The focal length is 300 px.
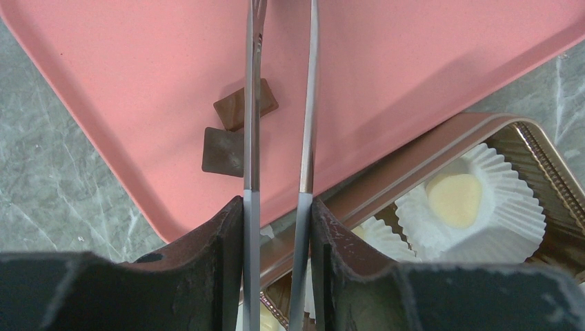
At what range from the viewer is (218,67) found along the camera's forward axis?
186 mm

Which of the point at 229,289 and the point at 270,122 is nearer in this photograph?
the point at 229,289

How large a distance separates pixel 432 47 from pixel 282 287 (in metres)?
0.169

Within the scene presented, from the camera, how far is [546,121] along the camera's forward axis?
7.25 inches

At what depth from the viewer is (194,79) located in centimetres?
18.8

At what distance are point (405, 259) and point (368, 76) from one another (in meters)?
0.115

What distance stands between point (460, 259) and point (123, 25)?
0.262m

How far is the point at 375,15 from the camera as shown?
0.574ft

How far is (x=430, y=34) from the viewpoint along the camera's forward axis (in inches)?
6.89

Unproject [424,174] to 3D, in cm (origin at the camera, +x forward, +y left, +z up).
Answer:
(13.7, -6.2, -0.3)

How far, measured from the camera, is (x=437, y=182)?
0.174m

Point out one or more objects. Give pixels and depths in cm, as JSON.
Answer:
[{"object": "pink tray", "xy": [413, 56], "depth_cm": 17.8}]

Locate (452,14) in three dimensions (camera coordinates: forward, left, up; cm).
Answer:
(17.2, -9.4, 9.0)

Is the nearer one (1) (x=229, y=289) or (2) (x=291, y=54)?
(1) (x=229, y=289)

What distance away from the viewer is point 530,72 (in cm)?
17.9

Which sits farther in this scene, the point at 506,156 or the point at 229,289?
the point at 506,156

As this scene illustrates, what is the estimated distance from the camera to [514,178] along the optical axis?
0.539 ft

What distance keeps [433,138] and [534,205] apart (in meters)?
0.069
